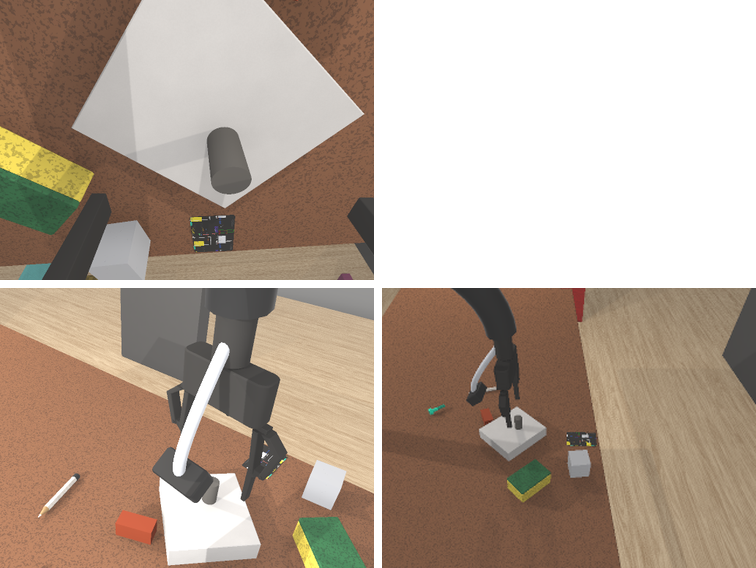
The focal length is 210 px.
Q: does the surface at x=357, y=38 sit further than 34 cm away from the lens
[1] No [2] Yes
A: [1]
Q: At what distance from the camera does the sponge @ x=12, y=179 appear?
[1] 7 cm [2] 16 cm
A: [2]
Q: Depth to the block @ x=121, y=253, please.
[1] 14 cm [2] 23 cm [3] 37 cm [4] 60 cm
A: [2]
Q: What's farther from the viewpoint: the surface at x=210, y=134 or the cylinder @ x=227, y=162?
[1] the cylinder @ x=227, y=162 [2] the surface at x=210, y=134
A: [2]
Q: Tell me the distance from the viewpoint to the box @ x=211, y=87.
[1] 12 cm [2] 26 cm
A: [1]
